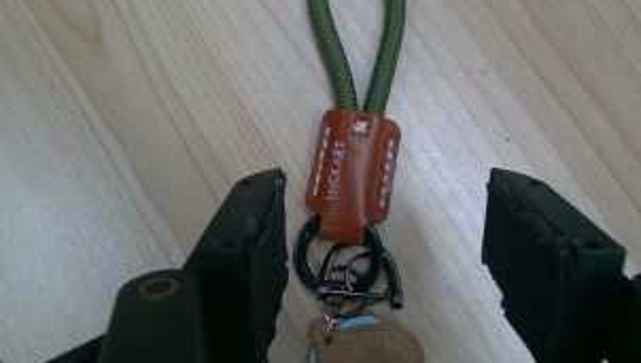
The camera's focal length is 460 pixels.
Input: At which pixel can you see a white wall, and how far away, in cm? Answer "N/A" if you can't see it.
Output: N/A
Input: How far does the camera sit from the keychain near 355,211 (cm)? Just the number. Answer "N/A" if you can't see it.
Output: 13.7
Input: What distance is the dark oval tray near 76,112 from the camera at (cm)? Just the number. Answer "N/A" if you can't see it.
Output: N/A
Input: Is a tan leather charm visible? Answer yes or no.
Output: Yes
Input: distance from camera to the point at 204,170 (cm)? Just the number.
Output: 15.3
